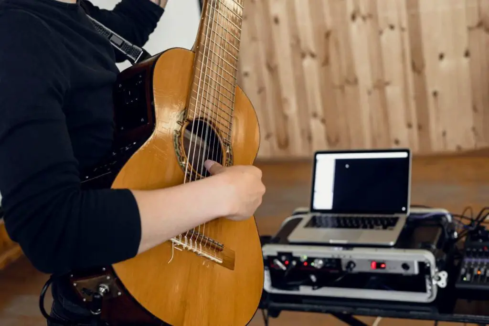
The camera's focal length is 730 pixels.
Looking at this picture, how long is the laptop keyboard near (x=352, y=222)? Round it. -> about 0.3 meters
Which lies at a shorter distance from the camera: the guitar bridge near (x=205, y=248) or the laptop keyboard near (x=352, y=222)? -> the guitar bridge
Would the laptop near (x=357, y=198) go between two walls 0.2 meters apart? Answer yes or no. -> no
